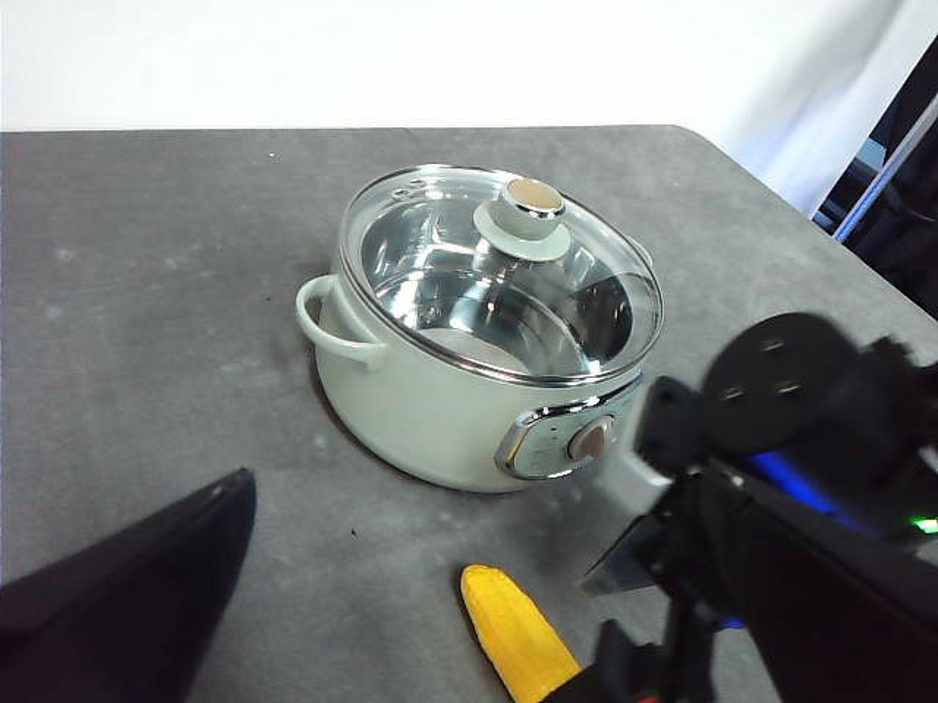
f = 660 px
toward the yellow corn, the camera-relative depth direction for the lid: closer
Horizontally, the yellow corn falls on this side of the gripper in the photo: right
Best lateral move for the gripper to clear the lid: left.
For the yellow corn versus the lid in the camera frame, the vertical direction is down.
